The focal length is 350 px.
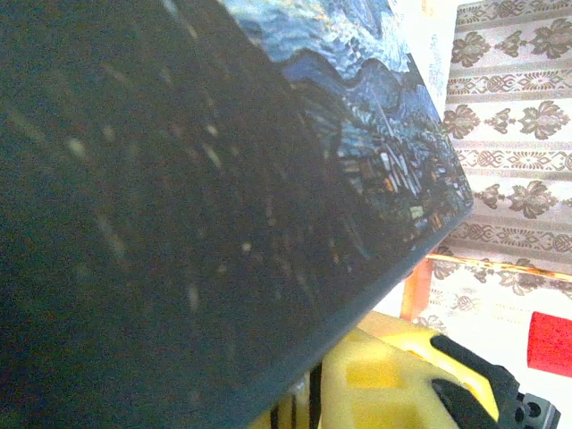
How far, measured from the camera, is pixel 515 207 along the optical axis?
633 millimetres

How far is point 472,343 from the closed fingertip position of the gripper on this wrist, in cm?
69.9

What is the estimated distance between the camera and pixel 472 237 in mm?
671

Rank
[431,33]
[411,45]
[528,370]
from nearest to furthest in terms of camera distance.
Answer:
[411,45] < [431,33] < [528,370]

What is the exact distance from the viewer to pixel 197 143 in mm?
49

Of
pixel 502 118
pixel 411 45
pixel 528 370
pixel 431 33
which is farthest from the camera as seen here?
pixel 502 118

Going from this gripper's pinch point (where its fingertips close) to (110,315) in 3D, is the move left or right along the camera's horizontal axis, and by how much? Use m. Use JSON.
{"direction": "left", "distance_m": 0.022}

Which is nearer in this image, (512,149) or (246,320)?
(246,320)

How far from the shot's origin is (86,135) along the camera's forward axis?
0.131 feet

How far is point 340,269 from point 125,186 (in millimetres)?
40

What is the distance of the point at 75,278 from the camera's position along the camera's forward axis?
3.7 centimetres

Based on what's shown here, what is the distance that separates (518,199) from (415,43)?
36.9 centimetres

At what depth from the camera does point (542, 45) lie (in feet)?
2.022

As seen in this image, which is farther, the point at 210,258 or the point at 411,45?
the point at 411,45

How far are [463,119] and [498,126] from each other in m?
0.064

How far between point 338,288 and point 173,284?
0.102ft

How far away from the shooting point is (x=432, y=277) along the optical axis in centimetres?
70.4

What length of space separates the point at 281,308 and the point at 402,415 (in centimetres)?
2.9

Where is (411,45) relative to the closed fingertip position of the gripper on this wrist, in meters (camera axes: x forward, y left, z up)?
(0.348, -0.155, 0.252)

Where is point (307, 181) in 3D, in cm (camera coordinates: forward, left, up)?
(6.4, -0.3, 0.6)

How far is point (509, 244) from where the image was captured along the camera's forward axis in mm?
637

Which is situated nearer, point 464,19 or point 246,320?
point 246,320

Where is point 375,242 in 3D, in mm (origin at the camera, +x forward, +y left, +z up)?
(77, -19, -6)

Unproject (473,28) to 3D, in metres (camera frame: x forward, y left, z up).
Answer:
(0.677, -0.362, 0.367)

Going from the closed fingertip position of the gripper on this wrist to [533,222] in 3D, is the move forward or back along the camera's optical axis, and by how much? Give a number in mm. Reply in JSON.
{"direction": "forward", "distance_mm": 525}

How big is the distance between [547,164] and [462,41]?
290 millimetres

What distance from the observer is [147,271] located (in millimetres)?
41
